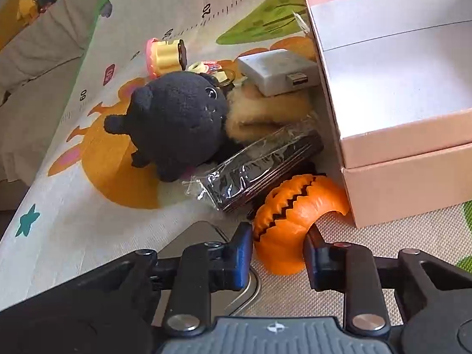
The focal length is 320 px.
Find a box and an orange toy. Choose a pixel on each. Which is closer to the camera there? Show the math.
Box: pixel (465, 87), depth ≈ 20.5 cm
Orange toy: pixel (291, 208), depth ≈ 15.7 cm
Depths: 15.7 < 20.5
Closer to the camera: orange toy
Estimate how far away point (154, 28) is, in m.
0.620
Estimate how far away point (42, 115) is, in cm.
82.0
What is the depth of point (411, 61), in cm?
24.5
